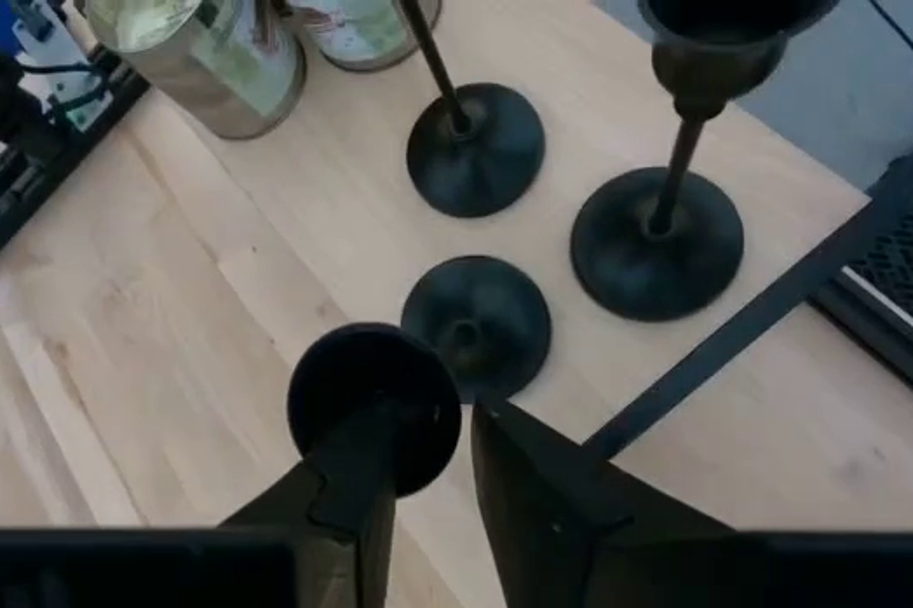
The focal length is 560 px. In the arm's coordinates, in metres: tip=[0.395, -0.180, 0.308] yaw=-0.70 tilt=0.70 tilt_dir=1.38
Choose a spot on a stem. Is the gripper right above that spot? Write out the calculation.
Stem: pixel (689, 136)
Spot straight below the gripper: (560, 441)
Offset right in the image ≈ 0.060 m
Offset up in the image ≈ 0.076 m
Image right, in the arm's axes = (cos(yaw), sin(yaw)) = (cos(-0.70), sin(-0.70)) = (0.765, -0.644)
Image up, in the arm's axes = (-sin(yaw), cos(yaw)) = (0.644, 0.765)
Move = offset right × image right + offset up × image up = 0.060 × (0.765, -0.644) + 0.076 × (0.644, 0.765) = (0.095, 0.019) m
New position = tip + move = (0.395, -0.180) + (0.095, 0.019) = (0.490, -0.161) m
Length of the move = √(0.095² + 0.019²) = 0.097 m
Lined up (within 0.02 m)? 0.097 ≥ 0.02, so no
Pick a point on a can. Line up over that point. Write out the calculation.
Can: pixel (211, 49)
Spot straight below the gripper: (560, 441)
Offset right in the image ≈ -0.128 m
Offset up in the image ≈ 0.177 m
Image right, in the arm's axes = (cos(yaw), sin(yaw)) = (cos(-0.70), sin(-0.70)) = (0.765, -0.644)
Image up, in the arm's axes = (-sin(yaw), cos(yaw)) = (0.644, 0.765)
Move = offset right × image right + offset up × image up = -0.128 × (0.765, -0.644) + 0.177 × (0.644, 0.765) = (0.016, 0.218) m
New position = tip + move = (0.395, -0.180) + (0.016, 0.218) = (0.411, 0.038) m
Length of the move = √(0.016² + 0.218²) = 0.219 m
Already lined up (within 0.02 m)? 0.219 ≥ 0.02, so no
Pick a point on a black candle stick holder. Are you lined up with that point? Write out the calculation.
Black candle stick holder: pixel (657, 237)
Spot straight below the gripper: (560, 441)
Offset right in the image ≈ 0.057 m
Offset up in the image ≈ 0.078 m
Image right, in the arm's axes = (cos(yaw), sin(yaw)) = (cos(-0.70), sin(-0.70)) = (0.765, -0.644)
Image up, in the arm's axes = (-sin(yaw), cos(yaw)) = (0.644, 0.765)
Move = offset right × image right + offset up × image up = 0.057 × (0.765, -0.644) + 0.078 × (0.644, 0.765) = (0.094, 0.023) m
New position = tip + move = (0.395, -0.180) + (0.094, 0.023) = (0.489, -0.157) m
Length of the move = √(0.094² + 0.023²) = 0.097 m
Lined up (within 0.02 m)? 0.097 ≥ 0.02, so no
